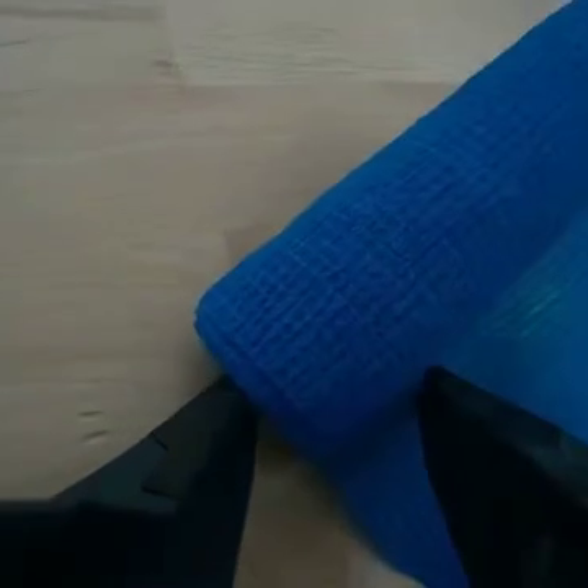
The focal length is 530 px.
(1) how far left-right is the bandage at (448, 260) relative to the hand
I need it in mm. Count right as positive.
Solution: 19
